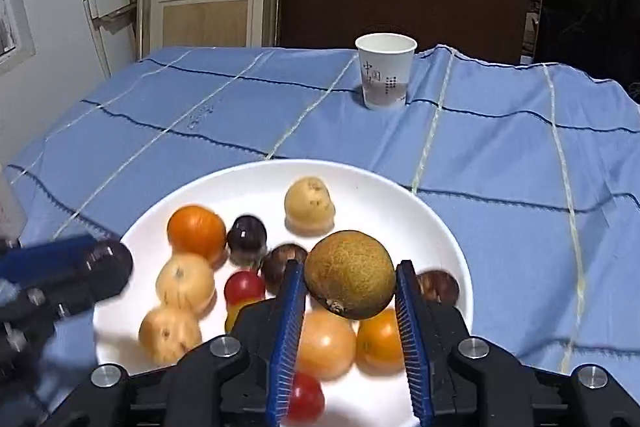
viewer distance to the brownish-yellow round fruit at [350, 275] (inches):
4.4
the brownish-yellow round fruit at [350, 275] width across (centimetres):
2.8
